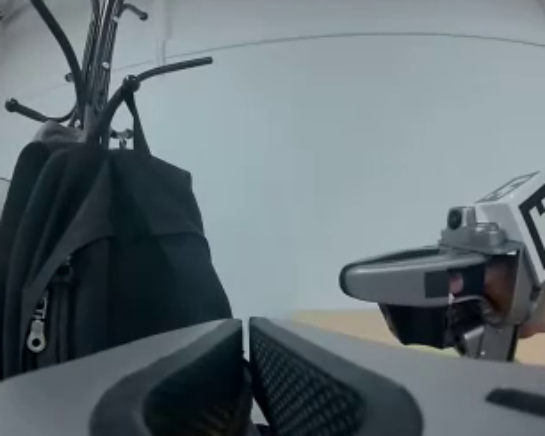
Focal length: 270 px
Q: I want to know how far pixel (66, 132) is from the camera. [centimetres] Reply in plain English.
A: The depth is 28 cm.
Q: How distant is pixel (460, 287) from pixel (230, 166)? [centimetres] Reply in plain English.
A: Approximately 122 cm.
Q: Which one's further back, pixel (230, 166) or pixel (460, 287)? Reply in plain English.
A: The farther one is pixel (230, 166).
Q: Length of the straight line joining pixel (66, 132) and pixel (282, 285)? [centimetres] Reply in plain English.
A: Around 116 cm.
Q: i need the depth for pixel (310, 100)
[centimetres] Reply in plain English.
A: It's roughly 124 cm from the lens.
